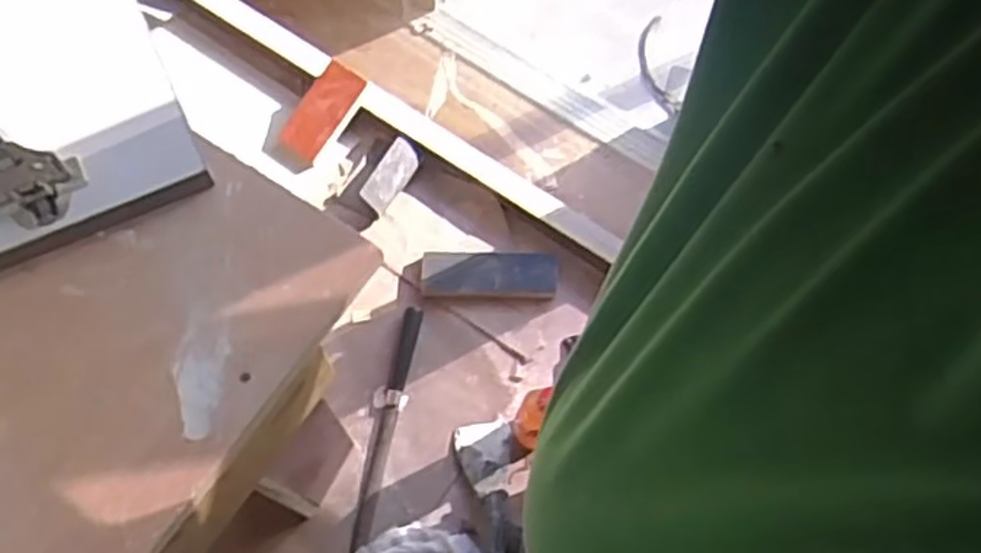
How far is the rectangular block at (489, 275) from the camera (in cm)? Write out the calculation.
Endpoints: (419, 274), (559, 275)
Actual span ≈ 18.2 cm
Span in pixels = √((559 − 419)² + (275 − 274)²) = 140 px
Focal length ≈ 860 px
Distance = focal length × actual span ÷ span in pixels = 860 × 18.2 ÷ 140 = 111.8 cm
